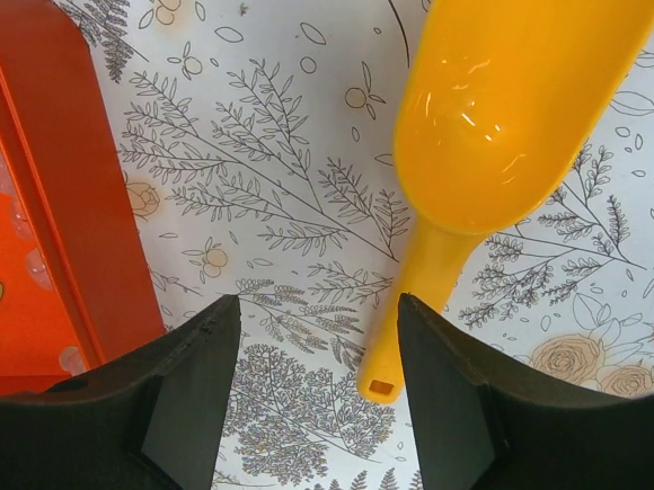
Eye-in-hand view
the spot at pixel [504, 124] or the spot at pixel [258, 130] in front: the spot at pixel [504, 124]
straight-line distance the spot at pixel [60, 228] to the spot at pixel [468, 67]: 15cm
the spot at pixel [114, 303] distance from lens: 18cm
nearer the camera, the spot at pixel [489, 424] or the spot at pixel [41, 99]: the spot at pixel [489, 424]
the spot at pixel [60, 228] z-depth: 15cm
the spot at pixel [468, 67] z-depth: 15cm
